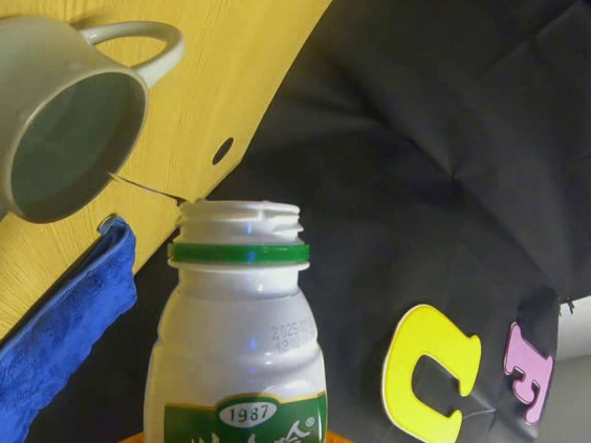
Need depth of pixel x=335, y=109 from the camera. Use a full sentence.
In camera coordinates, pixel x=335, y=109 has a depth of 66.6 cm.
What distance is there between pixel x=505, y=240 and pixel x=308, y=421? Use a full sentence.
The vector from pixel x=505, y=240 to pixel x=308, y=421 has a length of 85.0 cm.
Pixel x=244, y=65 to pixel x=197, y=64, how far? Use a full sentence.
A string stretched from pixel x=244, y=65 to pixel x=197, y=64 would measure 12.5 cm.
Of the two, pixel x=505, y=240 and pixel x=197, y=64, which is closest to the camera? Use a full sentence.
Of pixel x=505, y=240 and pixel x=197, y=64, the one in front from the camera's view is pixel x=197, y=64.
Depth check: which is nearer the camera, pixel x=354, y=74 or pixel x=244, y=65? Use a full sentence.
Between pixel x=354, y=74 and pixel x=244, y=65, the one that comes first in depth is pixel x=244, y=65.
distance pixel x=249, y=269 and pixel x=335, y=109
Use a full sentence.
The 3D distance between pixel x=249, y=269 and pixel x=335, y=109 comes to 66.0 cm.
Checking: how far is pixel x=249, y=269 from my camera right now? Use a full sentence.
The range from the camera to pixel x=249, y=269 is 7.7 cm.
